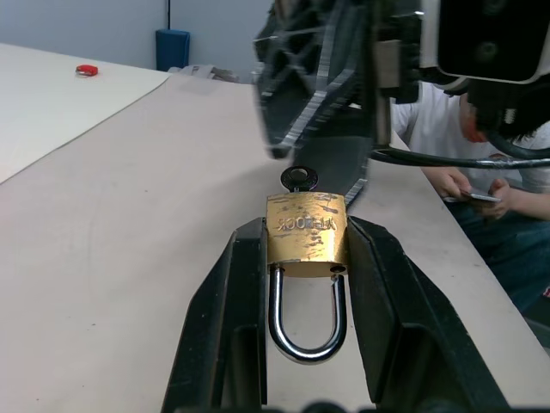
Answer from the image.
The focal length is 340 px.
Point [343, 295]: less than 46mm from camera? Nope
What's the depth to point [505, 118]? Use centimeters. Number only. 15
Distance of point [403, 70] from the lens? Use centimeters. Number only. 13
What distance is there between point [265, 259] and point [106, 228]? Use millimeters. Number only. 196
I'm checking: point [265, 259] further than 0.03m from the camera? Yep
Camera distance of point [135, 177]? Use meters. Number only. 0.30
